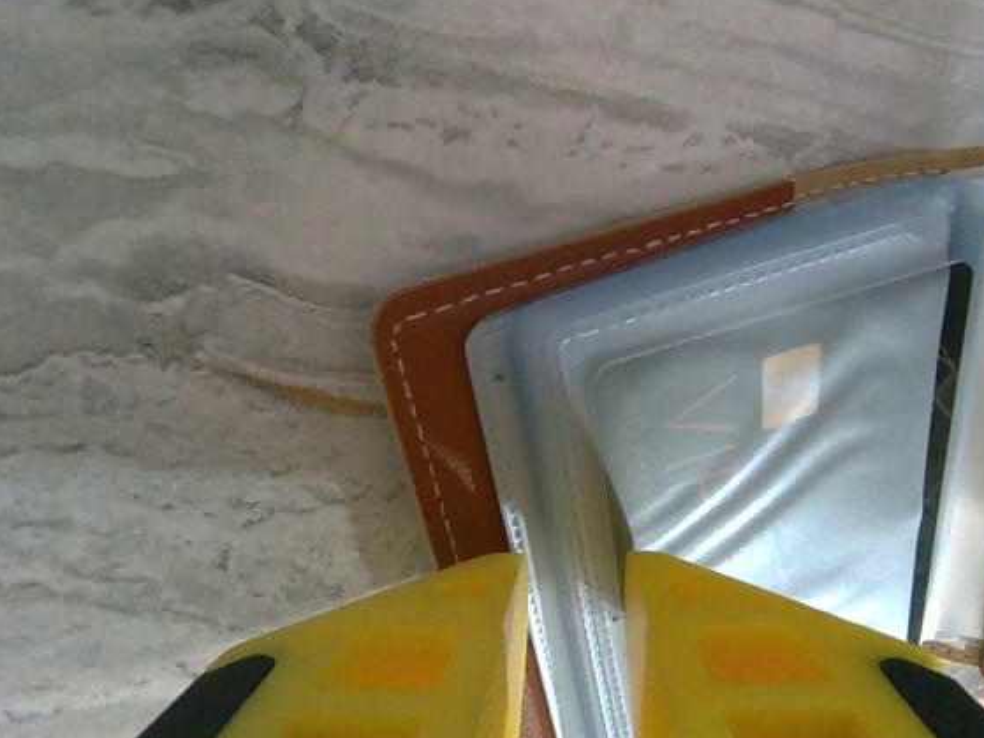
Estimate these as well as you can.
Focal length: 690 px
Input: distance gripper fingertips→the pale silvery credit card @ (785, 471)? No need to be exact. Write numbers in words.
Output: Thirty-four millimetres
